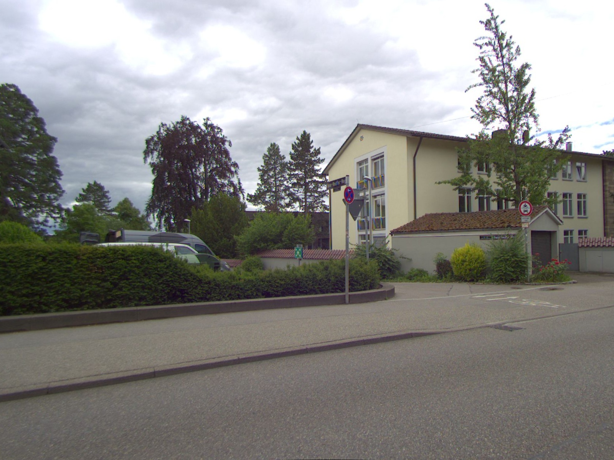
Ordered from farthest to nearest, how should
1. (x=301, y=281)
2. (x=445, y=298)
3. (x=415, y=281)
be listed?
(x=415, y=281), (x=445, y=298), (x=301, y=281)

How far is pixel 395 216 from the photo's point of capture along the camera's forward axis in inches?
1009

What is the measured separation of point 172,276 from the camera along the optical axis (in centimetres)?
817

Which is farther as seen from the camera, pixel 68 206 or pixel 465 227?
pixel 68 206

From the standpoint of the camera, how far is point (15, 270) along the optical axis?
6789mm

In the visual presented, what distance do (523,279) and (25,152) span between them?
5535 centimetres

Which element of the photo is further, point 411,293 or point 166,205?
point 166,205

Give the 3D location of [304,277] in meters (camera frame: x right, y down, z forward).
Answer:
(-0.05, 1.12, 9.33)

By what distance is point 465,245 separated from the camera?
1568cm

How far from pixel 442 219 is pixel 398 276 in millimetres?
4330

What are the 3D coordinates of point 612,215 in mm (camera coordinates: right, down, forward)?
(22228, -1014, 26164)

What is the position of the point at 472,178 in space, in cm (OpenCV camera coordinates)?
(1040, -311, 2313)

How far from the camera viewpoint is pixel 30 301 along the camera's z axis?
7.01m

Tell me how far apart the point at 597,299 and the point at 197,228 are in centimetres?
3429

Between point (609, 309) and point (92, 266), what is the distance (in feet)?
37.0

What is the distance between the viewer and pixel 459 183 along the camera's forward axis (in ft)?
75.3

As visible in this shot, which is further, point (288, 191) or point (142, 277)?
point (288, 191)

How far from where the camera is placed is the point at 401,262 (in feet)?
63.4

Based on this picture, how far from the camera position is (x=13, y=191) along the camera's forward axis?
168 feet

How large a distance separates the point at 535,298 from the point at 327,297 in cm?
608

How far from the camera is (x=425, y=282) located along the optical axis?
1498cm

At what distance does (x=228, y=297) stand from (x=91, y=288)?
2.52 m

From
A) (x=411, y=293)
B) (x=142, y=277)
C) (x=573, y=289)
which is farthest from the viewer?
(x=573, y=289)
